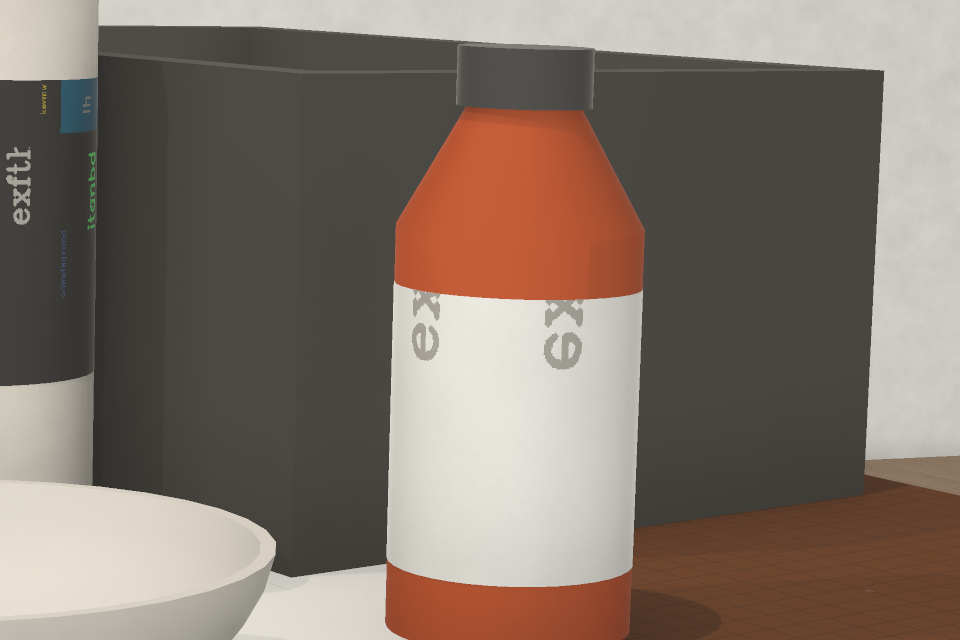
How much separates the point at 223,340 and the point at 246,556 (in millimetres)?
142

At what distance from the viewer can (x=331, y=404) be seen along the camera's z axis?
67.9cm

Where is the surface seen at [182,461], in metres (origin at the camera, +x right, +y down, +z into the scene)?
(-0.074, 0.035, 0.711)

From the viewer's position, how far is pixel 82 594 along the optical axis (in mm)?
589

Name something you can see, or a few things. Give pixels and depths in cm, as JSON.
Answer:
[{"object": "bottle", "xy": [515, 366], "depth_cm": 60.1}]

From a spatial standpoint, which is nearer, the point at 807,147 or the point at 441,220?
the point at 441,220

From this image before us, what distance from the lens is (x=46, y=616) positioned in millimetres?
485

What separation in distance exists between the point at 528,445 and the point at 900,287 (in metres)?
4.307

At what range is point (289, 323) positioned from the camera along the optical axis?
672mm

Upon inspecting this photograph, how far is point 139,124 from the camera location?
71.7 cm

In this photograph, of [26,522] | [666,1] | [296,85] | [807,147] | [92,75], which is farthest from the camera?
[666,1]

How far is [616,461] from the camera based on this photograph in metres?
0.615

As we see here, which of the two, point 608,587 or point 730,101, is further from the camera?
point 730,101

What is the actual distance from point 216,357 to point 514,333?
0.120 meters

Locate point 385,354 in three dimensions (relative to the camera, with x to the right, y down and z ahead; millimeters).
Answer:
(-23, 8, 688)

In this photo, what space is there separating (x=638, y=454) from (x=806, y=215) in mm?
85

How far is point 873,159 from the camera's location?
79.1cm

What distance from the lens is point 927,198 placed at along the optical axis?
484.8 centimetres
